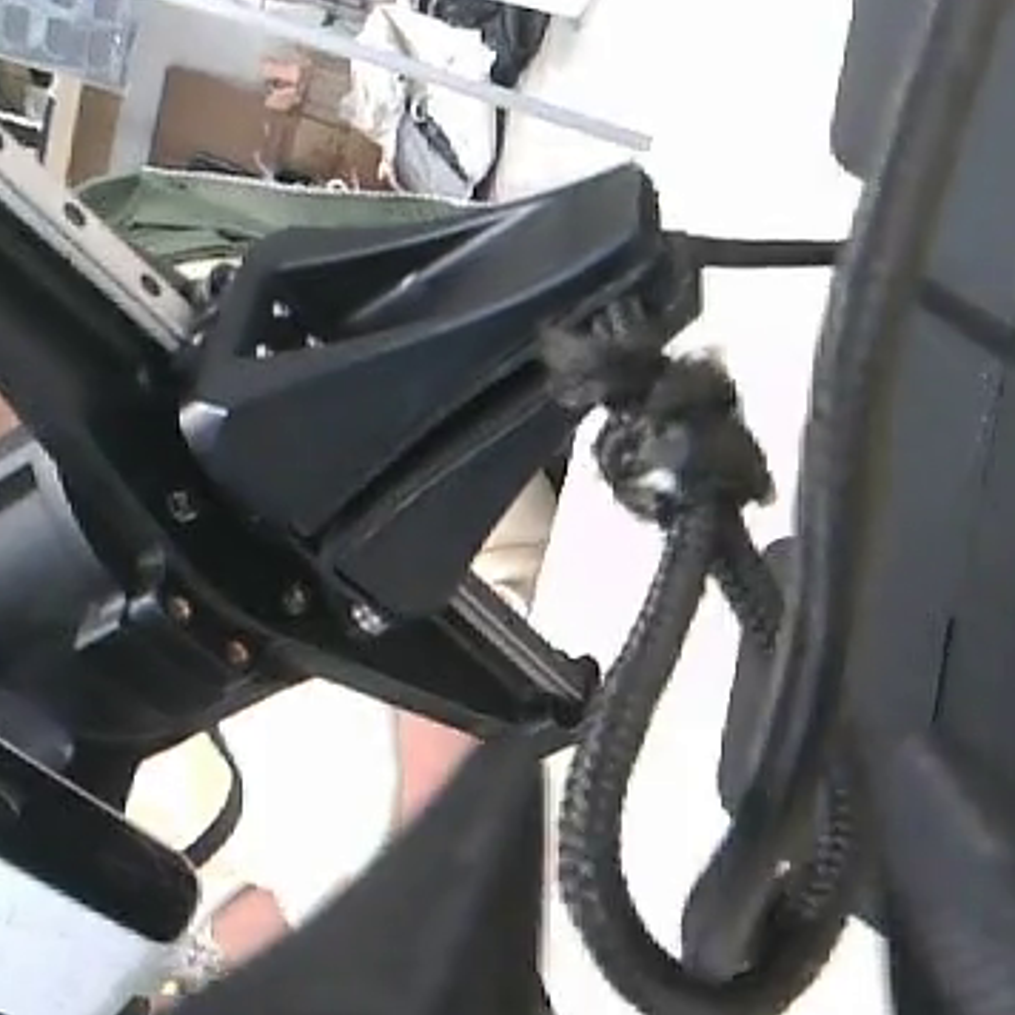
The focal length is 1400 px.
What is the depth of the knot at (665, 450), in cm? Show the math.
True size ~ 1.9 cm
Endpoints: (606, 475), (743, 418)
Size in pixels = sqrt((743 - 606)**2 + (475 - 418)**2) = 148 px
Distance from the camera = focal length * true size / size in pixels = 1400 * 1.9 / 148 = 18.0 cm
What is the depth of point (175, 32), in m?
4.657
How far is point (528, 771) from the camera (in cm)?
10.8
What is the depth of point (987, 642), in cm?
29.2
